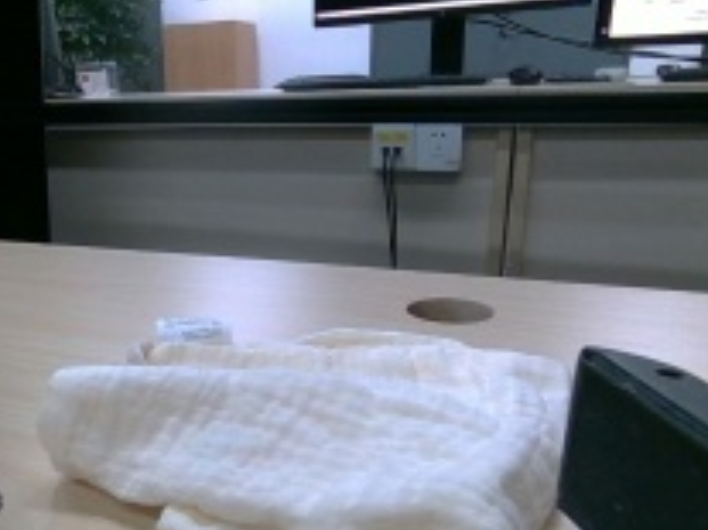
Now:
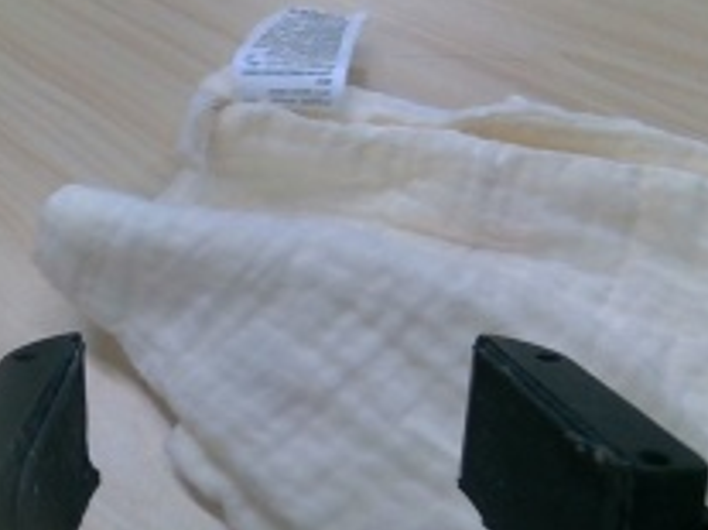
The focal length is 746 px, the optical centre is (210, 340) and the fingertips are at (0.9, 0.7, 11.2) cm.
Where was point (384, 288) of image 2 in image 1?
[290, 383]
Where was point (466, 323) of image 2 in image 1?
[345, 390]
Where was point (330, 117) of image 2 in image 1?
[223, 344]
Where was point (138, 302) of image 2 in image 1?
[122, 437]
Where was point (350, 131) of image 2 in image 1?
[237, 351]
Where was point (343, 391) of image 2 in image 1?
[282, 442]
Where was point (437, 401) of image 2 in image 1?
[342, 433]
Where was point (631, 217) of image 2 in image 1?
[413, 372]
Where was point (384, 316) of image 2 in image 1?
[295, 397]
